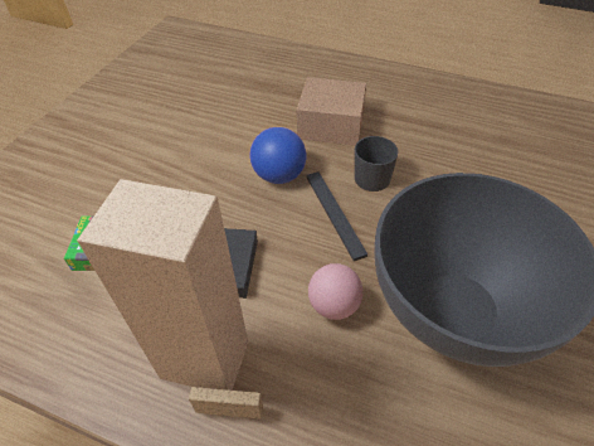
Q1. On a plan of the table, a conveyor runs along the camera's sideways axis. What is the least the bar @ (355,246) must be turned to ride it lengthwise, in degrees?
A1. 69°

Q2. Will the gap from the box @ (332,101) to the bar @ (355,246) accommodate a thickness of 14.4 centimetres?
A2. no

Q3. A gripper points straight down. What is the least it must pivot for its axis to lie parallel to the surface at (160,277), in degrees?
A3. 0°

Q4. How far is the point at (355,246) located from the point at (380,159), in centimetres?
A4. 14.7 centimetres

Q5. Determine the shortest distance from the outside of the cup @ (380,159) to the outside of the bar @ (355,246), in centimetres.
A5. 3.9 centimetres

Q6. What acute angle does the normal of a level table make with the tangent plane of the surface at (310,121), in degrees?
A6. 0°

